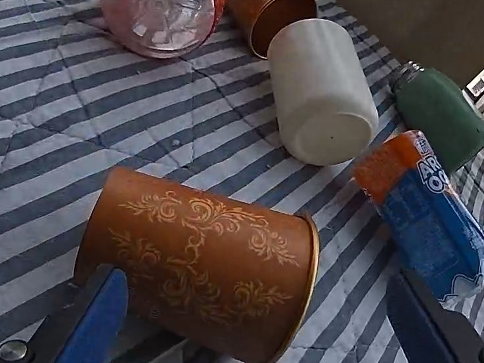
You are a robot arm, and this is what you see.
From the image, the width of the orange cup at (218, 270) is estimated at 5.7 centimetres.
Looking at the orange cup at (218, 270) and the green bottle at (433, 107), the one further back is the green bottle.
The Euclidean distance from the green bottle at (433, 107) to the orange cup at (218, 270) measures 34.1 centimetres.
